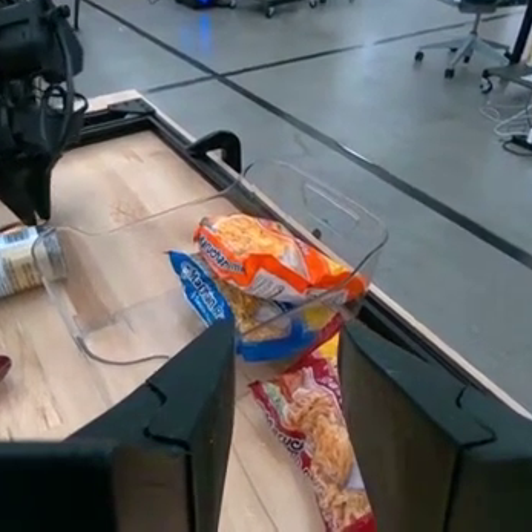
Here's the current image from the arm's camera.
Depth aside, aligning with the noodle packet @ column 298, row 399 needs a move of 1 in right and 6 in down.
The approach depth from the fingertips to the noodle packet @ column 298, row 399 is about 8 in.
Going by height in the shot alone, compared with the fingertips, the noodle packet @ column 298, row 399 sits lower.
